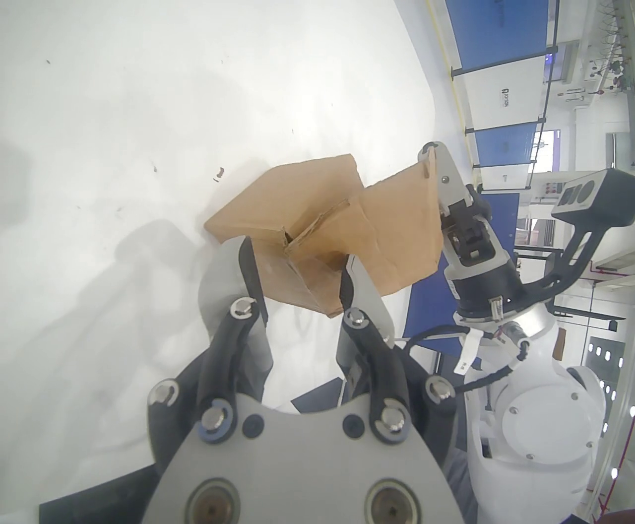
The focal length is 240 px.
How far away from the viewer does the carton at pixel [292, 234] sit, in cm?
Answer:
It's roughly 12.4 centimetres from the lens.
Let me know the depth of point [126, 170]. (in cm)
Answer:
12.7 centimetres, roughly.
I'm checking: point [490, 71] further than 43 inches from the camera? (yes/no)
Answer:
Yes.
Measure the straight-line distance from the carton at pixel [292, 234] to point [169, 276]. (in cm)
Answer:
About 8.9 centimetres.
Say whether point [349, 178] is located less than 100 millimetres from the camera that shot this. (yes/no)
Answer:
No.
